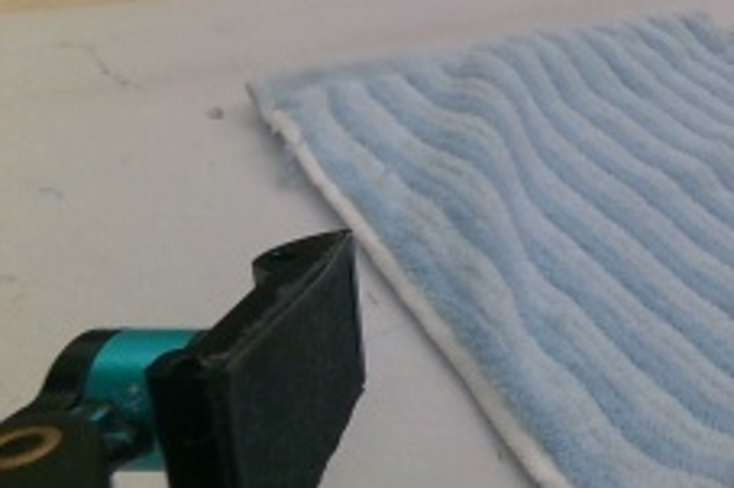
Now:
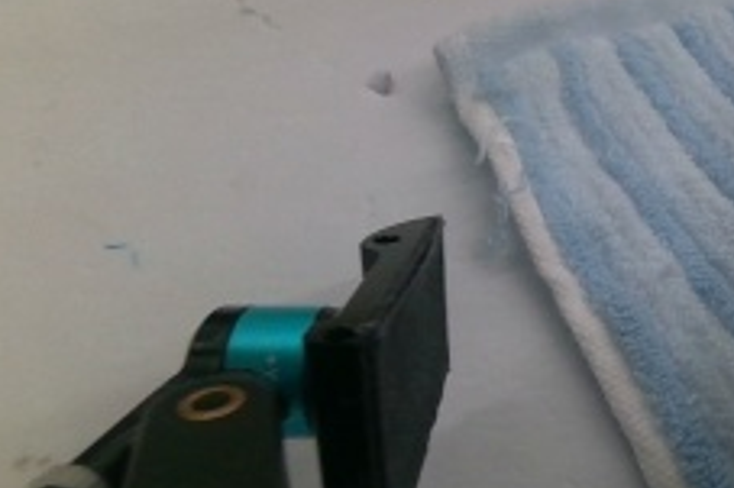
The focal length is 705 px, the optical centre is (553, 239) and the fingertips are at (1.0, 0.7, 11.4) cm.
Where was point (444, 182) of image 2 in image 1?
[256, 152]
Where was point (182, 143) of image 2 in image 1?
[84, 145]
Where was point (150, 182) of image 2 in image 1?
[64, 162]
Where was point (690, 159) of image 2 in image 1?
[410, 133]
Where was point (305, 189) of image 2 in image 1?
[168, 162]
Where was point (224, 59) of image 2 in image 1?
[109, 106]
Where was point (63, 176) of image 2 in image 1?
[6, 160]
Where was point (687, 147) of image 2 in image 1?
[408, 128]
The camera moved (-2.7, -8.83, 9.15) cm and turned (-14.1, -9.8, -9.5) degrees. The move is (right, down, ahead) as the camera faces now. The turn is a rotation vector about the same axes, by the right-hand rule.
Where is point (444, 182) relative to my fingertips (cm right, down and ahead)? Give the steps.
Match in image 1: (256, 152)
Lens distortion: small
With the camera's turn undone = (256, 152) rotated by (14.1, 9.8, 9.5) degrees = (407, -63)
Shift in y = -63 − 182 = -245 px
Pixels from centre = -63 − 239 = -302 px
Depth = (focal length × move down − pixels from centre × move ahead) ÷ shift = (705 × (-8.83) − (-302) × 9.15) ÷ (-245) = (-6225.15 − (-2763.3)) ÷ (-245) = -3461.85 ÷ (-245) = 14.1 cm
Right of the camera = (x − centre x) × depth ÷ focal length = (444 − 553) × 14.1 ÷ 705 = -2.2 cm
Down from the camera = (y − centre y) × depth ÷ focal length = (182 − 239) × 14.1 ÷ 705 = -1.1 cm
Offset = (right, down, depth) − fingertips = (-2.2, -1.1, 14.1) − (1.0, 0.7, 11.4) = (-3.2, -1.8, 2.7) cm
Between the fingers? no
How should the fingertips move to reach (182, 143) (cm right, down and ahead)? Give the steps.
Match in image 1: (84, 145)
Lens distortion: small
With the camera's turn undone = (84, 145) rotated by (14.1, 9.8, 9.5) degrees = (249, -91)
Shift in y = -91 − 143 = -234 px
Pixels from centre = -91 − 239 = -330 px
Depth = (focal length × move down − pixels from centre × move ahead) ÷ shift = (705 × (-8.83) − (-330) × 9.15) ÷ (-234) = (-6225.15 − (-3019.5)) ÷ (-234) = -3205.65 ÷ (-234) = 13.7 cm
Right of the camera = (x − centre x) × depth ÷ focal length = (182 − 553) × 13.7 ÷ 705 = -7.2 cm
Down from the camera = (y − centre y) × depth ÷ focal length = (143 − 239) × 13.7 ÷ 705 = -1.9 cm
Offset = (right, down, depth) − fingertips = (-7.2, -1.9, 13.7) − (1.0, 0.7, 11.4) = (-8.2, -2.6, 2.3) cm
Between the fingers? no
